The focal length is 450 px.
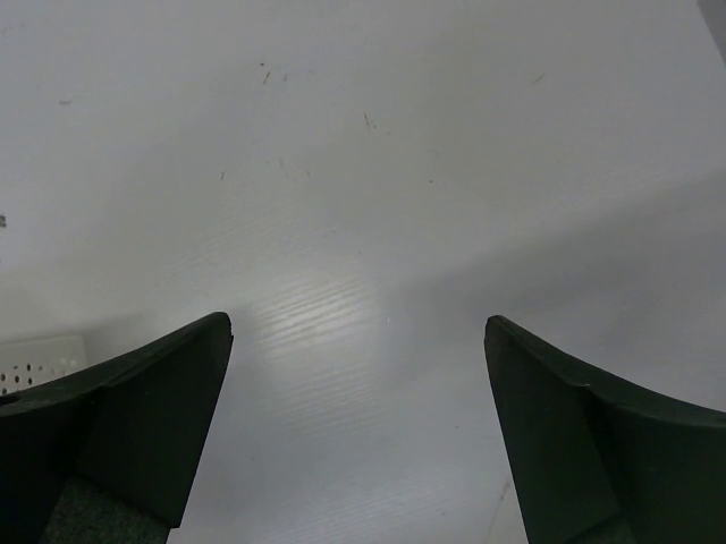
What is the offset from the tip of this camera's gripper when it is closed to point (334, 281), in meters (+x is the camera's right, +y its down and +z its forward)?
(-0.022, -0.010, 0.171)

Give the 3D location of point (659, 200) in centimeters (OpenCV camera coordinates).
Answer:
(19.0, -4.6, 29.2)

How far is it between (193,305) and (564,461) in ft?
0.99

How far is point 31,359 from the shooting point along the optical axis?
351 millimetres

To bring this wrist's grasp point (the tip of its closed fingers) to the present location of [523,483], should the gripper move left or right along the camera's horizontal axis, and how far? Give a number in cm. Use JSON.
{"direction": "right", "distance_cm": 4.4}

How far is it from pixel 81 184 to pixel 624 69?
413 millimetres

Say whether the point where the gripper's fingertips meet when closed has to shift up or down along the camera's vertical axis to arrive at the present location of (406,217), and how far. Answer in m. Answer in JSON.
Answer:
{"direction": "up", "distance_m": 0.056}

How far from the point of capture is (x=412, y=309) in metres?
0.31

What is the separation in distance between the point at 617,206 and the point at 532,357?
0.777ft

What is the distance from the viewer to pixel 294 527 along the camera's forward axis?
31.7cm

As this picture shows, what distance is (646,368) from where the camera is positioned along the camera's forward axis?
0.949ft

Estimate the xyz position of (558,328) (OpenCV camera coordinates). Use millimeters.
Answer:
(125, 40, 298)

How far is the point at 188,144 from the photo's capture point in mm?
340

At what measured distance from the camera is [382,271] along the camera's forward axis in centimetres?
31.6

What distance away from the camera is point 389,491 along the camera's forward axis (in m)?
0.31

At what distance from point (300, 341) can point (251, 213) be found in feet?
0.33

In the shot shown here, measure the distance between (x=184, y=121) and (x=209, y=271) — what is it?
11.8 cm

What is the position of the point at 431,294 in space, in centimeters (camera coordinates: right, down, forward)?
(4.1, 1.8, 31.0)

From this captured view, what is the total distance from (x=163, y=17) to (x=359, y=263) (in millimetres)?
251

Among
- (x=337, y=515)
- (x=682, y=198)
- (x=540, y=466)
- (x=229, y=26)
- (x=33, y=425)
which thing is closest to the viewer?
(x=33, y=425)

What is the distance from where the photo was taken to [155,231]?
0.34 m

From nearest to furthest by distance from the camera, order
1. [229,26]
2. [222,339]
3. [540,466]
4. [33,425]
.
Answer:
1. [33,425]
2. [540,466]
3. [222,339]
4. [229,26]

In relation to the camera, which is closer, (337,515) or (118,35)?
(337,515)

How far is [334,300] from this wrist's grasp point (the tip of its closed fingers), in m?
0.17

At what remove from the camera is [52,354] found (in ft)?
1.15

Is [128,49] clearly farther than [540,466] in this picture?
Yes

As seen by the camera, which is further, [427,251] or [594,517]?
[427,251]
